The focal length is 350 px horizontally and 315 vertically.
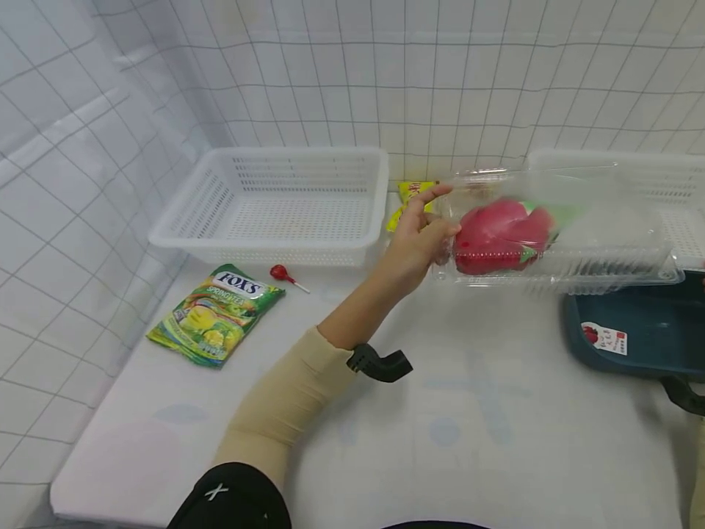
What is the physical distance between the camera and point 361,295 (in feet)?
1.16

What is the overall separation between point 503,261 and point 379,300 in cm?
13.4

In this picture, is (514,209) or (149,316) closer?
(514,209)

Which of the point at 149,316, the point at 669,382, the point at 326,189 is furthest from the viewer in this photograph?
the point at 326,189

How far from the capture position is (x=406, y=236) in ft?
1.19

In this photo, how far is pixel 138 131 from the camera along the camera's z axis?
485 mm

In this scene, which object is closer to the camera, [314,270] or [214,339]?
[214,339]

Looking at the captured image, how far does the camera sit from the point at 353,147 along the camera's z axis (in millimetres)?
642

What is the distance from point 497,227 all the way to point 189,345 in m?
0.44

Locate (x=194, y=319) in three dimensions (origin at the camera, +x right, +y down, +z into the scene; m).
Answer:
(-0.224, 0.087, 0.537)

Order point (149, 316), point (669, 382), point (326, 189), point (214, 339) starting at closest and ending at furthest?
point (669, 382)
point (214, 339)
point (149, 316)
point (326, 189)

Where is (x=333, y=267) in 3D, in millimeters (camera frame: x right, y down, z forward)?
(-30, 7, 606)

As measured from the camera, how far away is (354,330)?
14.21 inches

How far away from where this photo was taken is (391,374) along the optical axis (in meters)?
0.36

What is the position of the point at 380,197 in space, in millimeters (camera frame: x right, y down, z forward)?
(45, -118, 553)

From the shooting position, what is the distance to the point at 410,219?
1.225ft

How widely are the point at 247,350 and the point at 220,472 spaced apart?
0.23m

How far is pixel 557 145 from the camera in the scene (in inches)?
22.50

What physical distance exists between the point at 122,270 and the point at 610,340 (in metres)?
0.67

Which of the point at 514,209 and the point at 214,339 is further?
the point at 214,339

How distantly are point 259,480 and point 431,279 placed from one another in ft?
1.21

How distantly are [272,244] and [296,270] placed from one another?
0.253 ft

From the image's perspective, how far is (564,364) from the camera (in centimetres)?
43.6
